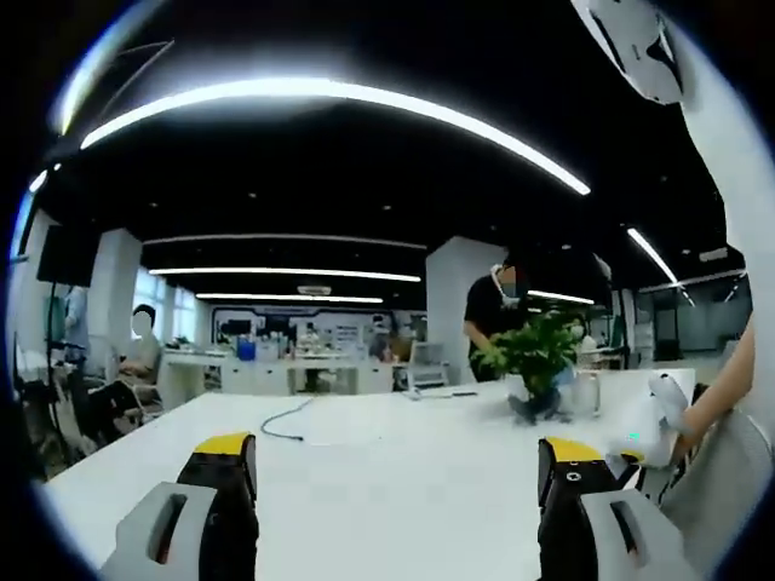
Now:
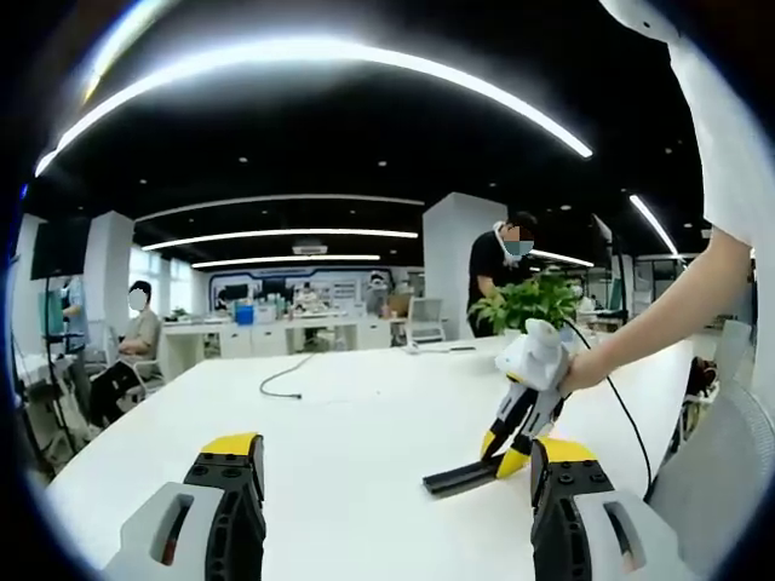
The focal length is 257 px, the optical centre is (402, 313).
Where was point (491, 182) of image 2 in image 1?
[491, 224]
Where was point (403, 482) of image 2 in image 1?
[405, 523]
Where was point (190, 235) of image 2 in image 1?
[197, 265]
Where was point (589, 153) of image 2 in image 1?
[586, 190]
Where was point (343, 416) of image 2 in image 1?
[345, 459]
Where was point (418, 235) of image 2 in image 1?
[421, 279]
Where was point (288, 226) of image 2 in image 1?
[293, 266]
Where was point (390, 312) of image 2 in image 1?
[392, 356]
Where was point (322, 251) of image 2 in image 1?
[326, 292]
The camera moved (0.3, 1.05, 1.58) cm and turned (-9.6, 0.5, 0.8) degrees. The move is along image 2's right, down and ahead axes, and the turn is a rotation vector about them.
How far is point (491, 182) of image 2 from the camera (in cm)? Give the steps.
In image 1: (491, 224)
Lens distortion: too large to triangulate
Depth: about 285.9 cm
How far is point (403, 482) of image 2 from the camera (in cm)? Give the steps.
In image 1: (405, 523)
Lens distortion: too large to triangulate
Depth: about 28.3 cm
